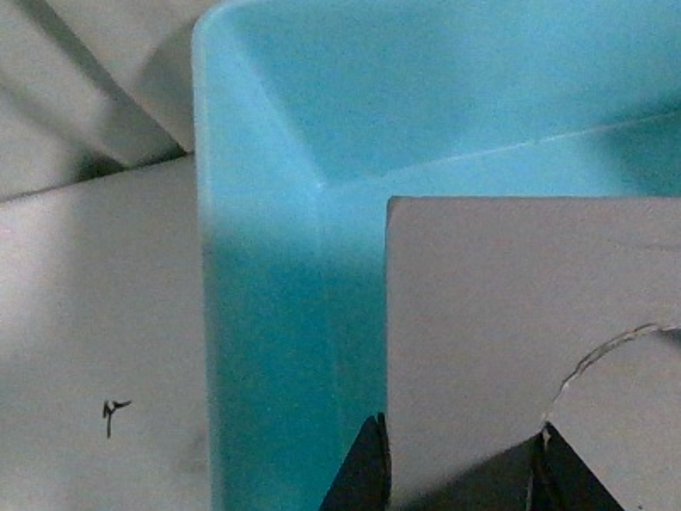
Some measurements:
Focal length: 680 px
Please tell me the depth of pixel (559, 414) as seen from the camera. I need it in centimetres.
10.0
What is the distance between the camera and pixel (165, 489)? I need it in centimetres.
26.1
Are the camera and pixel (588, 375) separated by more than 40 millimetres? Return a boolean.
true
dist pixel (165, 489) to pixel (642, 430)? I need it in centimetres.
20.7
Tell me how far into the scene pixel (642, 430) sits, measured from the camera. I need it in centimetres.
9.8
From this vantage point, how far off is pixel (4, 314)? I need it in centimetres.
30.9
